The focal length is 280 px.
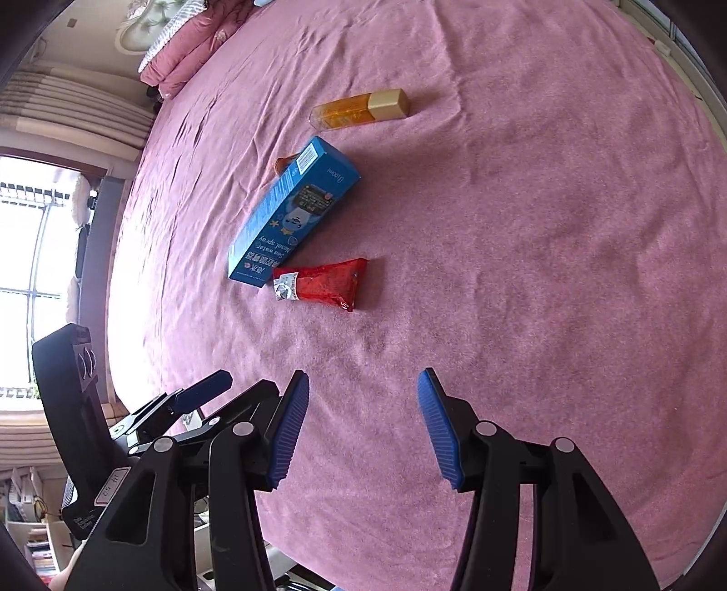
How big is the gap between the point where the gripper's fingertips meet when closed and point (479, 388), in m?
0.110

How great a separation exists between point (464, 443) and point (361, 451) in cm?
19.3

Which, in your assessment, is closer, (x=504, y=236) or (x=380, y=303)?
(x=504, y=236)

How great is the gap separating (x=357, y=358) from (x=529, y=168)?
225mm

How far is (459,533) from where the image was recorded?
17.8 centimetres

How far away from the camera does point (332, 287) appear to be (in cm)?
24.6

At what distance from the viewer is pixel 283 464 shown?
75mm

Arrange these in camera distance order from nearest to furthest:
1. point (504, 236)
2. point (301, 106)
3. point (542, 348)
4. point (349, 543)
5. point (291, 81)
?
point (542, 348), point (504, 236), point (349, 543), point (301, 106), point (291, 81)

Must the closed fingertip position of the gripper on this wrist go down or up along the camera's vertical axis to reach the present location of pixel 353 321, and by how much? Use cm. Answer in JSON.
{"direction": "up", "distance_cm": 2.2}

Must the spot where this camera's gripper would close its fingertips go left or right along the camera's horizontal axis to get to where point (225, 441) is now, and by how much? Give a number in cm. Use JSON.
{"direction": "left", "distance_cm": 4.2}

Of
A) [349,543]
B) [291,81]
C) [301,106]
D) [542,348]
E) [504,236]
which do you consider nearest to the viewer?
[542,348]

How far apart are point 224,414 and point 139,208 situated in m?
1.130

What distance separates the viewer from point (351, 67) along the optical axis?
28.6 centimetres

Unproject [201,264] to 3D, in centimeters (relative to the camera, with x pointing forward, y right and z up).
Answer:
(41.0, -26.8, 6.9)

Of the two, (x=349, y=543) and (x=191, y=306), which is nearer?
(x=349, y=543)

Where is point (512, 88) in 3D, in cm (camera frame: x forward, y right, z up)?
(18.2, 14.9, 21.5)

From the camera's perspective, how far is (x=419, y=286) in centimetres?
22.2

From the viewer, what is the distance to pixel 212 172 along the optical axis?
0.441m

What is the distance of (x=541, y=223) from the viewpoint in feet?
0.572

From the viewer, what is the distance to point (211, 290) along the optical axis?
15.10 inches

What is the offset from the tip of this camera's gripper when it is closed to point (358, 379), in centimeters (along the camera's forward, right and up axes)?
(11.8, -0.4, -3.0)

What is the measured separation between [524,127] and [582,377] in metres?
0.212

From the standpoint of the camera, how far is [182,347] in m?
0.435

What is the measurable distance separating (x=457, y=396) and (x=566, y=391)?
87mm

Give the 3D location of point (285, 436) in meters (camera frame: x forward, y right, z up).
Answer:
(0.083, -0.025, -0.043)

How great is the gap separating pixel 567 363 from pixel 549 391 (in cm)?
2.4

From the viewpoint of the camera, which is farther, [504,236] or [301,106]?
[301,106]
